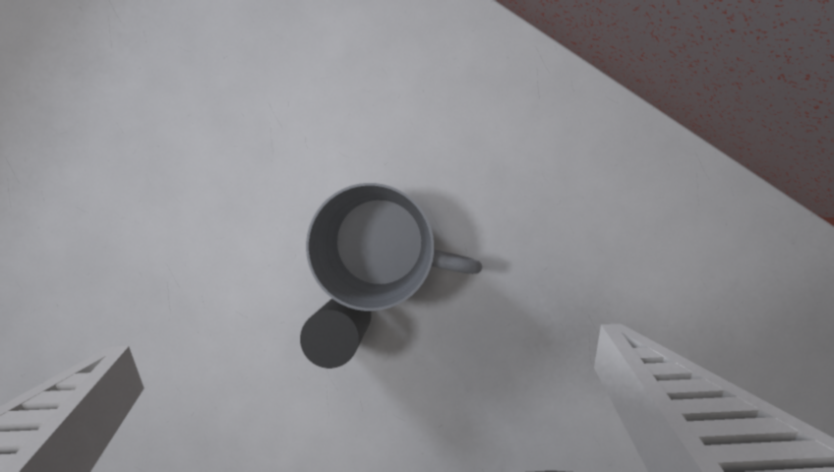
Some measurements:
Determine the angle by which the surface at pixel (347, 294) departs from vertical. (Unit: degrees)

About 5°

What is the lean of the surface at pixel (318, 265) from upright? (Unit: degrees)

About 5°

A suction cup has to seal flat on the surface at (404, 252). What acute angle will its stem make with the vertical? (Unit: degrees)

About 0°

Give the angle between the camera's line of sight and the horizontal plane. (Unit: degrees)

About 88°

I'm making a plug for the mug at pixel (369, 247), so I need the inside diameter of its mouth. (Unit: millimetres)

About 82 millimeters

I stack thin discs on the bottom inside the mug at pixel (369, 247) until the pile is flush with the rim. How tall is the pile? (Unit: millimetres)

About 73 millimeters

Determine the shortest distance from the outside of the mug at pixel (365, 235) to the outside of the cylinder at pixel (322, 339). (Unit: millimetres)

About 4 millimeters

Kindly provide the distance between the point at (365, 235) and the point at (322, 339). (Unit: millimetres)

About 104 millimeters

